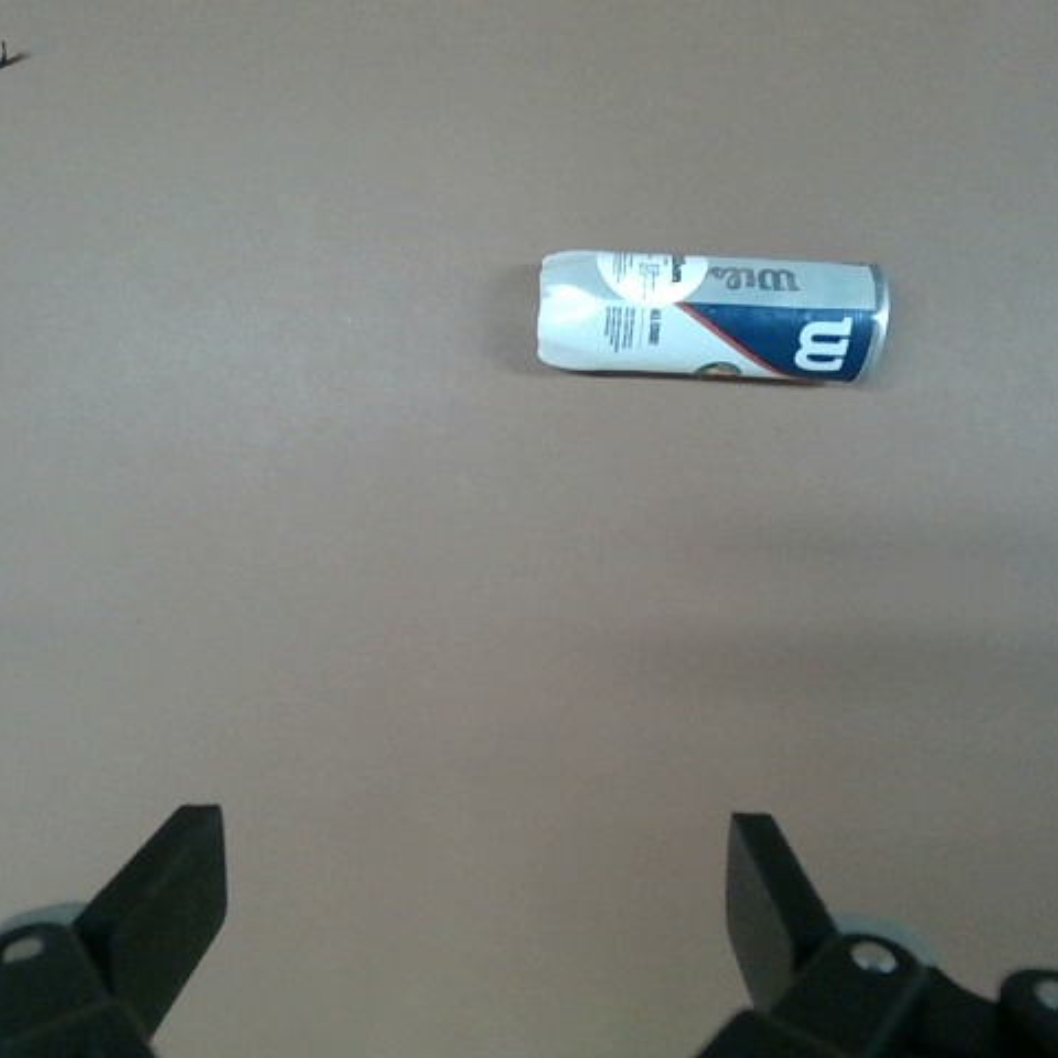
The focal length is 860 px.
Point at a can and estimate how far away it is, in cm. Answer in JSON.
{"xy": [653, 314], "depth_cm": 52.4}
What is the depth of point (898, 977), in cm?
10.0
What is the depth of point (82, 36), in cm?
58.3
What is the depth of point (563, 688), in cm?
63.1
